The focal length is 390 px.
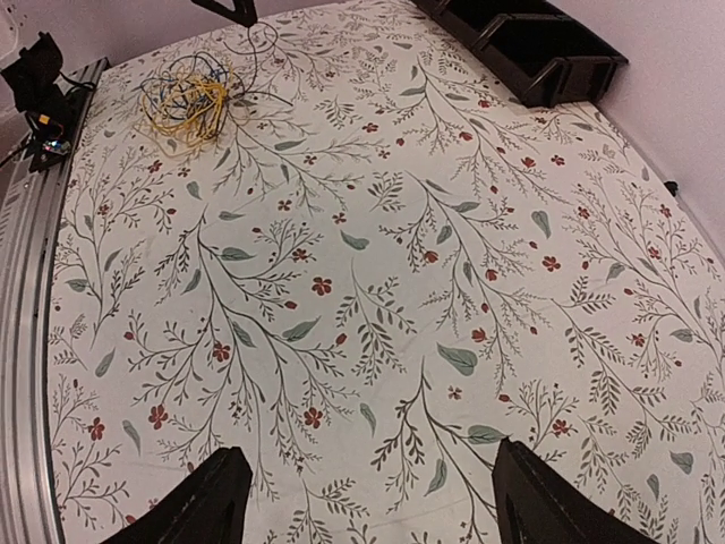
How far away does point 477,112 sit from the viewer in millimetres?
420

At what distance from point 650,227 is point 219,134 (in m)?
0.496

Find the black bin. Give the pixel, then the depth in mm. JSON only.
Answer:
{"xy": [532, 45], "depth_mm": 458}

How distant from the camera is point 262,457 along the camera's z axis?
0.242 meters

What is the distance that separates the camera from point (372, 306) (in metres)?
0.300

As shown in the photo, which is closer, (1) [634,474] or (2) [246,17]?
(1) [634,474]

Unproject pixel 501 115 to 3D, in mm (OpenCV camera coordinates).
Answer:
(165, -185, 419)

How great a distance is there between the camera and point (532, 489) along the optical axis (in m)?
0.072

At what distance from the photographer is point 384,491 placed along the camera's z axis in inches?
9.07

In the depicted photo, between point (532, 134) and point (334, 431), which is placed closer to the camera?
point (334, 431)

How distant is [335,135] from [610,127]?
36.0cm

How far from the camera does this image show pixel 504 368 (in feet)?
0.890

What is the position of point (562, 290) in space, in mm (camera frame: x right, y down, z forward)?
(170, 18, 302)

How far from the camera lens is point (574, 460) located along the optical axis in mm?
232

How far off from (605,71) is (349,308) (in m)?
0.442

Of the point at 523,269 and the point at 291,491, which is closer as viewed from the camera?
the point at 291,491

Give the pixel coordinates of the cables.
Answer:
[187,93]

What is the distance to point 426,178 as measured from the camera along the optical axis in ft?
1.200

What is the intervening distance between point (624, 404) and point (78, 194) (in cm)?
60.5
